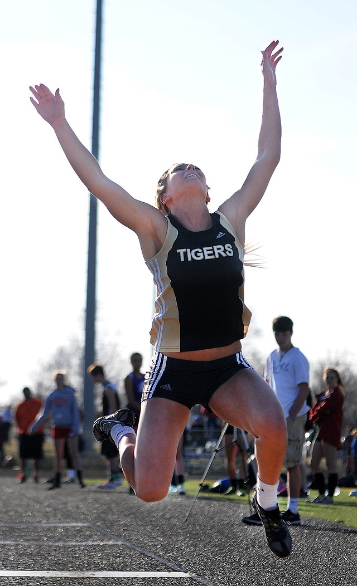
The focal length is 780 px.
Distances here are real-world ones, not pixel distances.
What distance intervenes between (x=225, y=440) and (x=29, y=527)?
475 cm

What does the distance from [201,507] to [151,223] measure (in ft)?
18.3

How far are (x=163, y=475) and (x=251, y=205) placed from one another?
1714 millimetres

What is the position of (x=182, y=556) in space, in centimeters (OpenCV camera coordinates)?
(3, 196, 580)

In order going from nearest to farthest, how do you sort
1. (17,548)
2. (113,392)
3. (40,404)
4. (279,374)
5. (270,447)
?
(270,447) < (17,548) < (279,374) < (113,392) < (40,404)

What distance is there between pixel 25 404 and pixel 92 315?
2.94 meters

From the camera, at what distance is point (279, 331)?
8188mm

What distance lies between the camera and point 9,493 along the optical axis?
1228 cm

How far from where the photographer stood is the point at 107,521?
801 centimetres

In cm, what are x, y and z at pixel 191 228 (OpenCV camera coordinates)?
(7, -38, 455)

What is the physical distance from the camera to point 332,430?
11.1 meters

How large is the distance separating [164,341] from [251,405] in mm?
645

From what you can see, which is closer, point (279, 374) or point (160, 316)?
point (160, 316)

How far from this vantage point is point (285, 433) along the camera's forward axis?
161 inches

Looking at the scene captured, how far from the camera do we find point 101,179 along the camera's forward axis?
4492mm

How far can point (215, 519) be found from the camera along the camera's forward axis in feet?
26.1

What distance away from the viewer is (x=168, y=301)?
436 cm

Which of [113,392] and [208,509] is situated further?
[113,392]

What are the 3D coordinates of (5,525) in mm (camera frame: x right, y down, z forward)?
(-1728, 2324, 7785)

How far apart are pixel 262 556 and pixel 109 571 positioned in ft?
3.94

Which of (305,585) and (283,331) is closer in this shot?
(305,585)

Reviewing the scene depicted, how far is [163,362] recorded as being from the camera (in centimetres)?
445

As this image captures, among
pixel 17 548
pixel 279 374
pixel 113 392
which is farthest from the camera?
pixel 113 392
